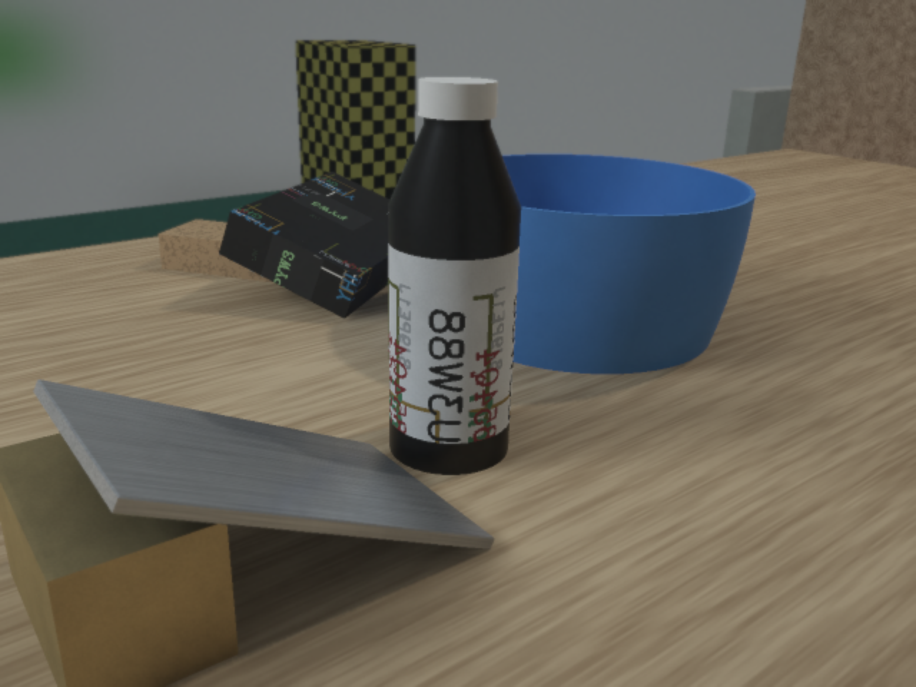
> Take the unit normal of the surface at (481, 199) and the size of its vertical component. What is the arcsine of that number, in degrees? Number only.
24
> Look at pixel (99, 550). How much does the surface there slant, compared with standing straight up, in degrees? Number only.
90
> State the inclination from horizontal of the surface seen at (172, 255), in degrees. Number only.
90
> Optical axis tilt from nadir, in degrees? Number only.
68
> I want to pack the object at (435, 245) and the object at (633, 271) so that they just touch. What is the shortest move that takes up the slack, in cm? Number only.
6
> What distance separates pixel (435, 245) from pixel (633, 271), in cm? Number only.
14
